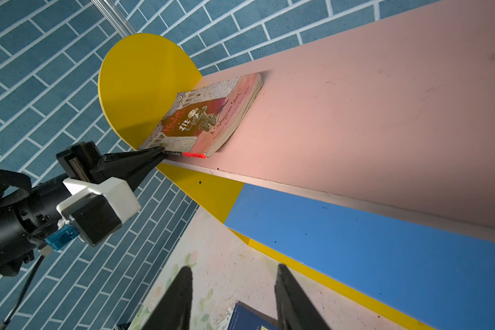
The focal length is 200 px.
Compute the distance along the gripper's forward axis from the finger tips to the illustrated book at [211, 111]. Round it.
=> approximately 8 in
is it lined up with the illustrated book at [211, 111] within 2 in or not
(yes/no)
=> yes
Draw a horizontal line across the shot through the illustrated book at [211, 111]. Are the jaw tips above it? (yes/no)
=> no
